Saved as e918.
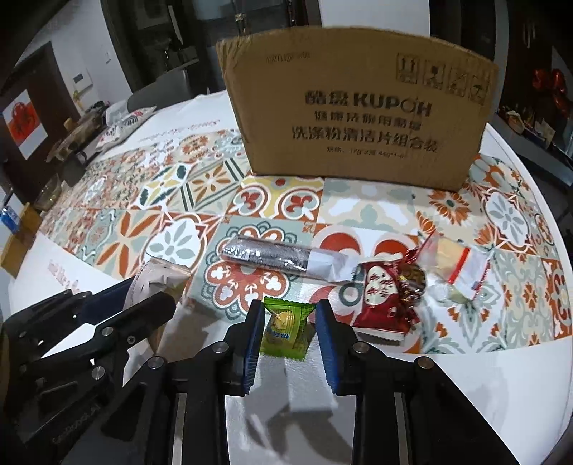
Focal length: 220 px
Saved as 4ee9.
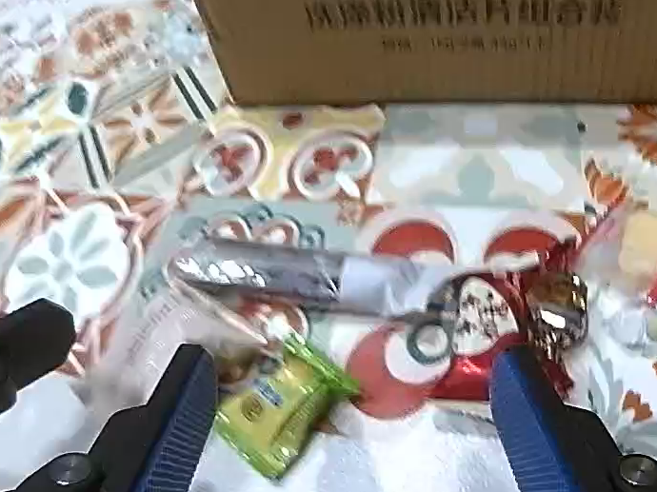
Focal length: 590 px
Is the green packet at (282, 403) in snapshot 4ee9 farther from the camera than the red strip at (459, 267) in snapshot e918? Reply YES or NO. YES
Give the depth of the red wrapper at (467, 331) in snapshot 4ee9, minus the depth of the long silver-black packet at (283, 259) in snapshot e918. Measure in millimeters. 24 mm
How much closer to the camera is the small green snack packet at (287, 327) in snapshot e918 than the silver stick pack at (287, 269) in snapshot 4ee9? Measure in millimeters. 84 mm
